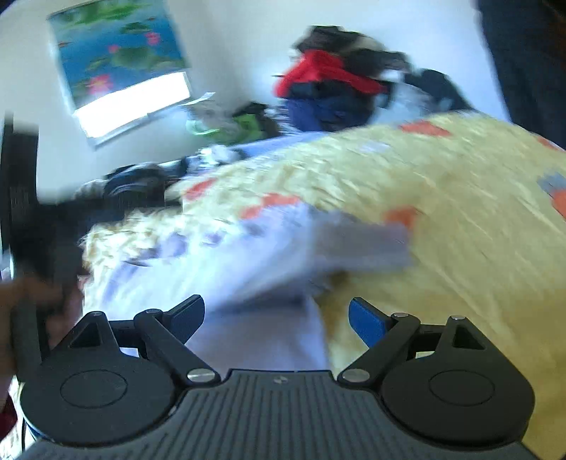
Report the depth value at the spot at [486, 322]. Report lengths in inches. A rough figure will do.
5 inches
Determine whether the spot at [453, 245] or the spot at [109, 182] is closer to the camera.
the spot at [453, 245]
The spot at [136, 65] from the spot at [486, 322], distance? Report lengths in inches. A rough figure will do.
105 inches
